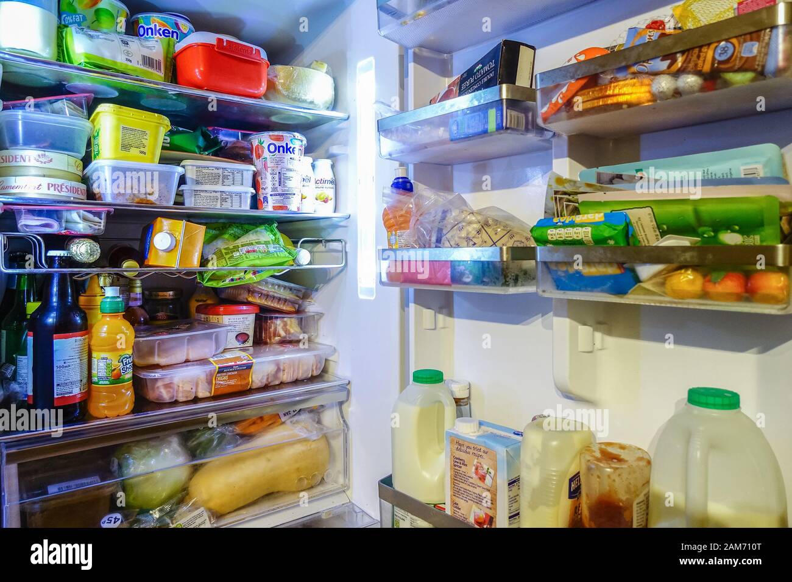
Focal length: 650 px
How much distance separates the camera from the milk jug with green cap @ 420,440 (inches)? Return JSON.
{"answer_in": 31.9}
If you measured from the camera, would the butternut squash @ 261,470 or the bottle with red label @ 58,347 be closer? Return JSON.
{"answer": "bottle with red label"}
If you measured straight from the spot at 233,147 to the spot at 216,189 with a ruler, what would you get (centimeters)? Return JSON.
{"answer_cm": 11.6}
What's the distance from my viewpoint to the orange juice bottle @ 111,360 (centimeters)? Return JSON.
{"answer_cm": 86.5}
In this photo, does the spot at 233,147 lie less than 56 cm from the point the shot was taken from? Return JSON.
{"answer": false}
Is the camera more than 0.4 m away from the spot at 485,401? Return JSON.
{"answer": true}
